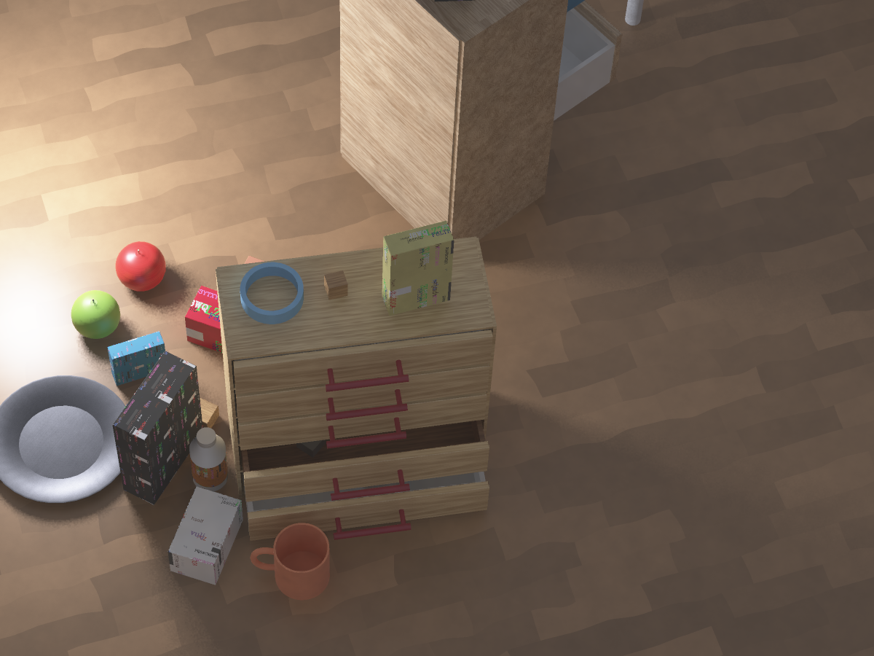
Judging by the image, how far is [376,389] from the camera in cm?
350.3

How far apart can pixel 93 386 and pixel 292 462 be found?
37.9 centimetres

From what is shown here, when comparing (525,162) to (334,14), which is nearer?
(525,162)

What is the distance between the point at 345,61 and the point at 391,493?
723mm

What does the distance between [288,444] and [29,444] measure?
0.426m

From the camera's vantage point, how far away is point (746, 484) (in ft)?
12.419

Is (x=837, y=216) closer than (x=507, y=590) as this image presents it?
No

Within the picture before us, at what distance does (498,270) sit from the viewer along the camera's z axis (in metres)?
3.987

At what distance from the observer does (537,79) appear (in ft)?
12.315

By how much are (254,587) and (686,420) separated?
0.753m

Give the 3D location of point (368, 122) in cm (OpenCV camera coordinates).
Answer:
(-11.4, -34.0, 393.3)

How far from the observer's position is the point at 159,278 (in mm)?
3908

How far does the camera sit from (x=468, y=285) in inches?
136.39

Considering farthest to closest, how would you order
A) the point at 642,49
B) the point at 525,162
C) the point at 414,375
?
1. the point at 642,49
2. the point at 525,162
3. the point at 414,375

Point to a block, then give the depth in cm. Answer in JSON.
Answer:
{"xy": [336, 285], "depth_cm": 342.1}

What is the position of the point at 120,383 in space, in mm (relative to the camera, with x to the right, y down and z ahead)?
(-512, 89, 3840)

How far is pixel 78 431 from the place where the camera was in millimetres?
3793

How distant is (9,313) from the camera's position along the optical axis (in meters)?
3.911

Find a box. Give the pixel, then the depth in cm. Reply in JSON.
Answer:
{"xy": [417, 267], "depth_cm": 334.7}
